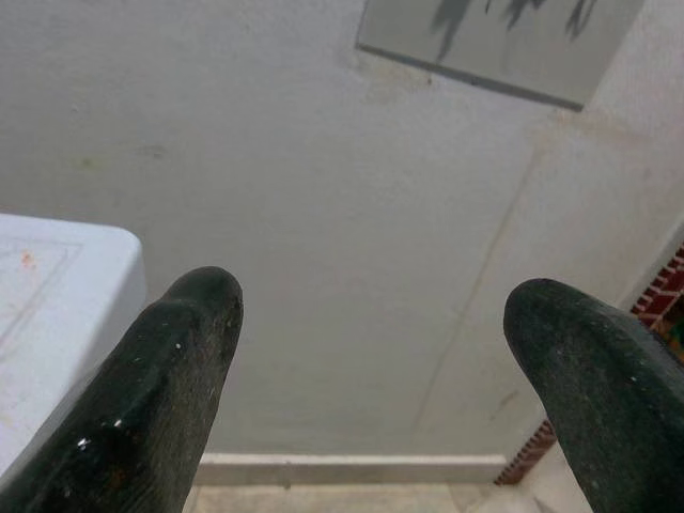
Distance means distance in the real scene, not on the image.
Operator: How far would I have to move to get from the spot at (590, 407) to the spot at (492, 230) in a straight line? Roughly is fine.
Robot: 60 centimeters
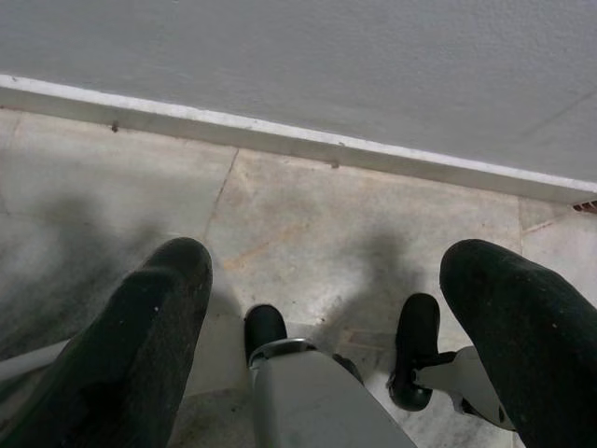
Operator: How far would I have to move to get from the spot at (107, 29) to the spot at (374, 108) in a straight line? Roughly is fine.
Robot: 33 centimeters
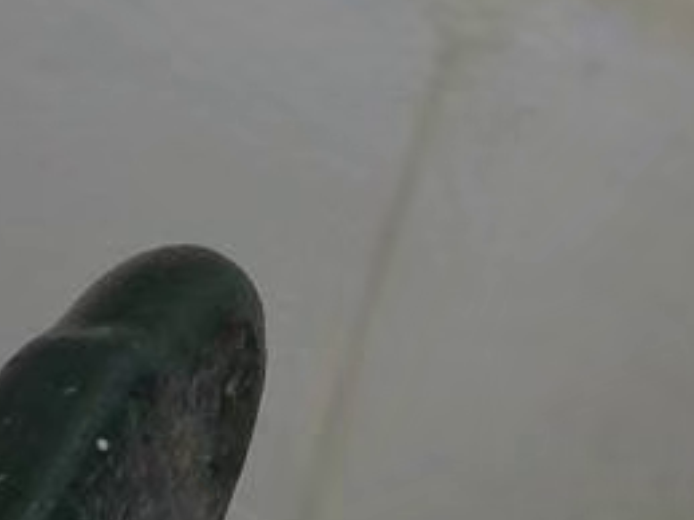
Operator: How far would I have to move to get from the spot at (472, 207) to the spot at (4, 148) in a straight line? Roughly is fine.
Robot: 22 centimeters
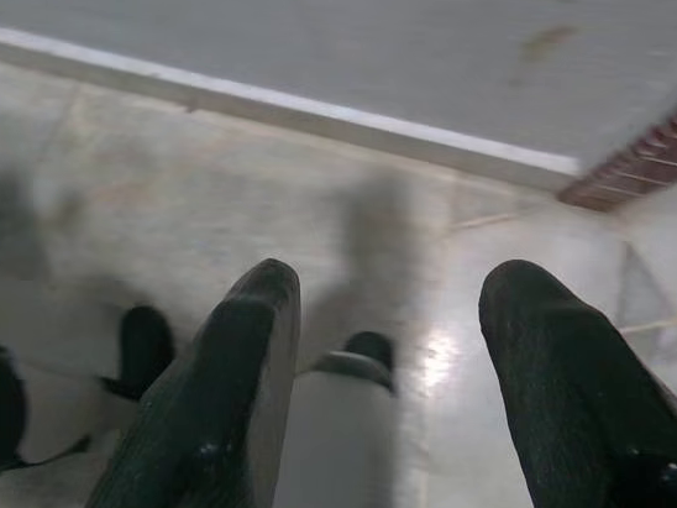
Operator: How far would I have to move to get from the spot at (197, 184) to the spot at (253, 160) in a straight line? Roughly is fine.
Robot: 9 centimeters
